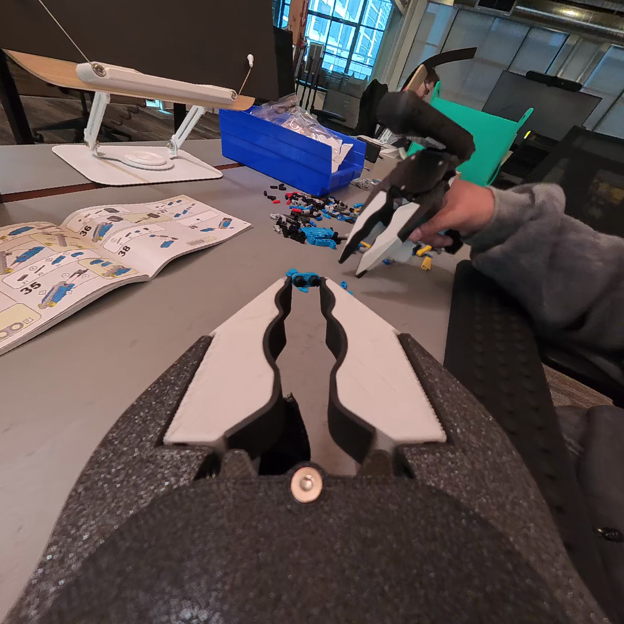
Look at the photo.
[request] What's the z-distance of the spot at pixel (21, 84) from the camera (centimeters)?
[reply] 227.0 cm
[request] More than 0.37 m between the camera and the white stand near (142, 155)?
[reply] yes
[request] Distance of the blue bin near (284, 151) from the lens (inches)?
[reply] 21.9 in
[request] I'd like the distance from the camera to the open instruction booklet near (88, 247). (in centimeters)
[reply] 26.8 cm
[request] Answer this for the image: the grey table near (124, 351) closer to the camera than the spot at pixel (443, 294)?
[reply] yes
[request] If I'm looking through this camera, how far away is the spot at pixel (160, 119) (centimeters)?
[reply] 306.3 cm
